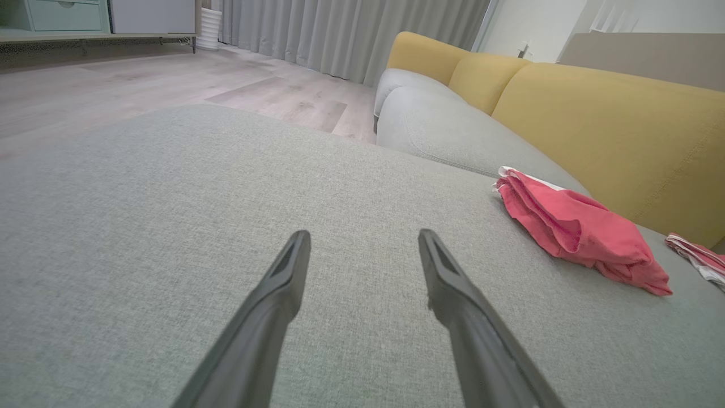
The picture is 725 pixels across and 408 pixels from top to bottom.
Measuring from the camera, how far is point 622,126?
2.483 feet

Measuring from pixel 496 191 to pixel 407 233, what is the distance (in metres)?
0.21

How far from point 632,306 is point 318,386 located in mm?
307

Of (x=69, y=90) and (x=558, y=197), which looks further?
(x=69, y=90)

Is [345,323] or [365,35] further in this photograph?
[365,35]

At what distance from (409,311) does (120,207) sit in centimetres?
22.9

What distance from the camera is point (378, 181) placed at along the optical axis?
331 mm

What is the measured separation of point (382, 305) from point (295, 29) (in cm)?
390.6

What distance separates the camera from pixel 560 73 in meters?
1.12

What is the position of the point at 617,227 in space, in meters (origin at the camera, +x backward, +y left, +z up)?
(-0.289, -0.276, -0.011)

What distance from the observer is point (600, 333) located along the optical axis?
221 millimetres

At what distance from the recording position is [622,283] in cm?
28.1

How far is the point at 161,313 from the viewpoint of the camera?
0.15 meters

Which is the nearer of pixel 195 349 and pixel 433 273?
pixel 433 273

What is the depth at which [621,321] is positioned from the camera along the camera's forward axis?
23.7 cm

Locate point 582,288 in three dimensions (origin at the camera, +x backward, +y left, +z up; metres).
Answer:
(-0.258, -0.211, -0.068)

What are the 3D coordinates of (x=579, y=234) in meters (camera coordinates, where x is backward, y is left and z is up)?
(-0.265, -0.213, -0.018)

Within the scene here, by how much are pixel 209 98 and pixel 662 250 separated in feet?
6.23

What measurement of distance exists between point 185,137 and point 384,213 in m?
0.25

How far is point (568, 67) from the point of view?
44.16 inches

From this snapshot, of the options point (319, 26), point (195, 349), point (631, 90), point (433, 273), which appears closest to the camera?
point (433, 273)

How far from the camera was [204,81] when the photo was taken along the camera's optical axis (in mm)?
1797

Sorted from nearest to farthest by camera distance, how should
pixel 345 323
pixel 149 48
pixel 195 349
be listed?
pixel 195 349 < pixel 345 323 < pixel 149 48
